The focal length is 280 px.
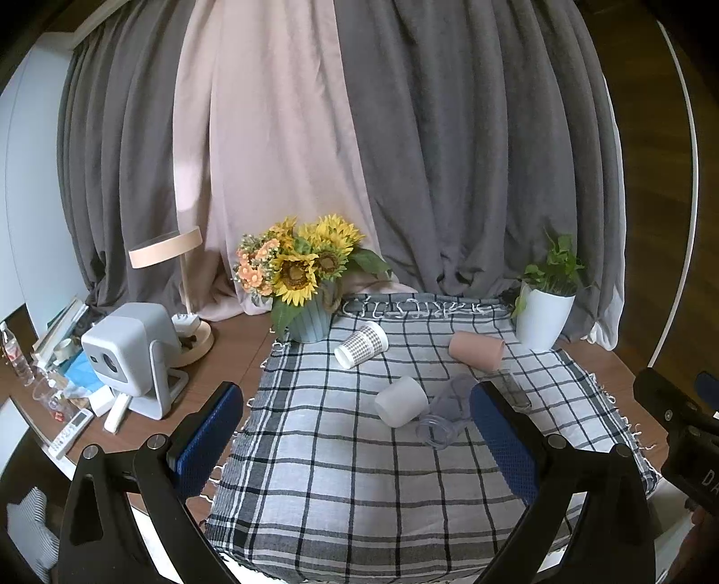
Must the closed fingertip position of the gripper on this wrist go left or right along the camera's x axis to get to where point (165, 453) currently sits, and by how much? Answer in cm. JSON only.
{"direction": "left", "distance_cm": 5.7}

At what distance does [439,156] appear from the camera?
1.710ft

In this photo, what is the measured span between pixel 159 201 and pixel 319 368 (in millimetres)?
635

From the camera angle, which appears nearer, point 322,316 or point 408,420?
point 408,420

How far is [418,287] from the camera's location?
2.417 feet

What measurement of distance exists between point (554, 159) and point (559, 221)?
150mm

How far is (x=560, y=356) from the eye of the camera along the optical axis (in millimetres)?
517

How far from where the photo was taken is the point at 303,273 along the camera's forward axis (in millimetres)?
468

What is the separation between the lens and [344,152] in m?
0.579

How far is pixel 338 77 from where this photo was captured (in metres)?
0.498

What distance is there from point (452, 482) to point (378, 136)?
0.667 m

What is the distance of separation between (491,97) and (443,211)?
30.5cm

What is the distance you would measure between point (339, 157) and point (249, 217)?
24.7cm

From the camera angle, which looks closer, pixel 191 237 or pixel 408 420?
pixel 408 420

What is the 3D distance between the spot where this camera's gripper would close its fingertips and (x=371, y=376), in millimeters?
401

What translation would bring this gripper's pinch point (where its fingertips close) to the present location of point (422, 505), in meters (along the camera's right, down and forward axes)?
(0.086, 0.223, 0.150)

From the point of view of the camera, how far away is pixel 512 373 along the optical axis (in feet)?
1.605

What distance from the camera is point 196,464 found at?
0.213 feet

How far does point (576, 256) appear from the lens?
0.529 m

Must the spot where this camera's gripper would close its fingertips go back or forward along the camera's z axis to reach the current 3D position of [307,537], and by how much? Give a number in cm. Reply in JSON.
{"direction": "forward", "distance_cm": 11.1}

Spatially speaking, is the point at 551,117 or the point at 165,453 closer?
the point at 165,453

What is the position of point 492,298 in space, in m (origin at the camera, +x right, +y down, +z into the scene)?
(0.377, -0.020, 0.700)

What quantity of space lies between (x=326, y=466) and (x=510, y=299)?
62.8 centimetres

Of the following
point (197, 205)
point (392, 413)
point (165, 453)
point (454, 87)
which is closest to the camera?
point (165, 453)

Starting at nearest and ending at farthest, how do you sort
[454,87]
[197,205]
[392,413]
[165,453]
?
[165,453], [392,413], [454,87], [197,205]

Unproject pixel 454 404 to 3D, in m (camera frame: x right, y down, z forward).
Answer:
(0.169, 0.172, 0.435)

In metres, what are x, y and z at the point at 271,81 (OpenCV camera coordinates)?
(-0.192, -0.511, 0.454)
